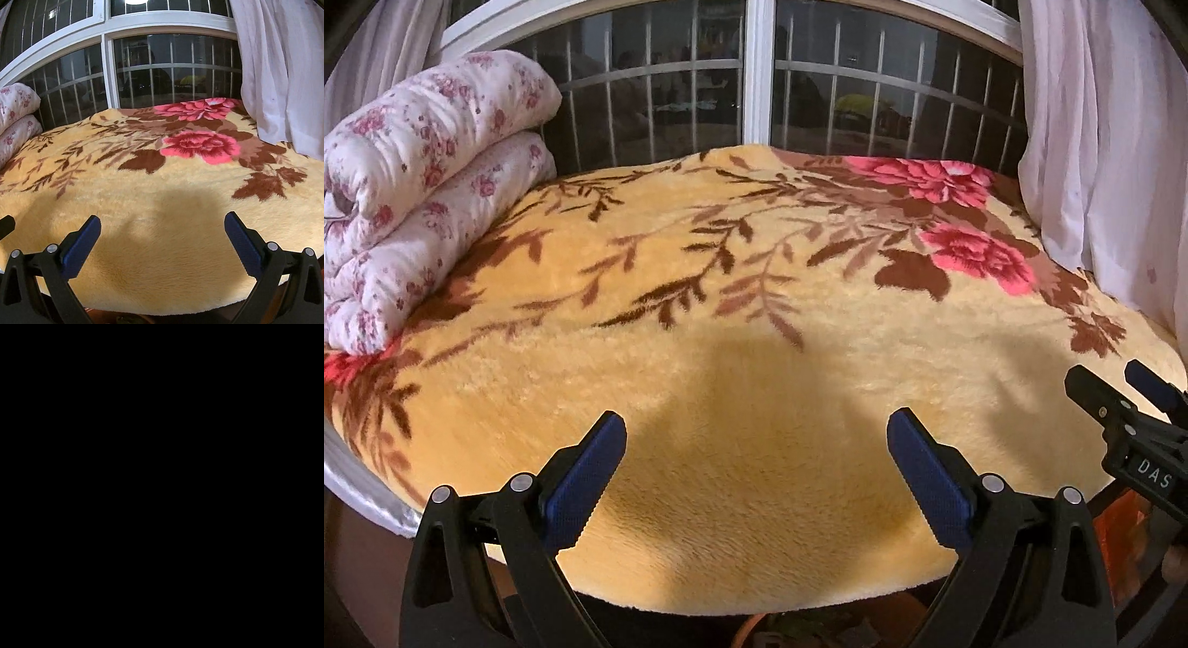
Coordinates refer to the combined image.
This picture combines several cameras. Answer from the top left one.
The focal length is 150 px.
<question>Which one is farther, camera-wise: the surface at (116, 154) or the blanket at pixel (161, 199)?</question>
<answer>The surface at (116, 154), it's more distant.</answer>
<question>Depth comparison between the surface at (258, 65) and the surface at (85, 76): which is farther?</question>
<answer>That would be the surface at (85, 76).</answer>
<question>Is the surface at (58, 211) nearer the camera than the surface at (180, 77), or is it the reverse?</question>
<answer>The surface at (58, 211), I think.</answer>
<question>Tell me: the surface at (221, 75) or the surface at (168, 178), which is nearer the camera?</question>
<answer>The surface at (168, 178) is in front.</answer>
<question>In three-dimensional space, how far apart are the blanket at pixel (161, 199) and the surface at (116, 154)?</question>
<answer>About 0.196 m, straight-line.</answer>
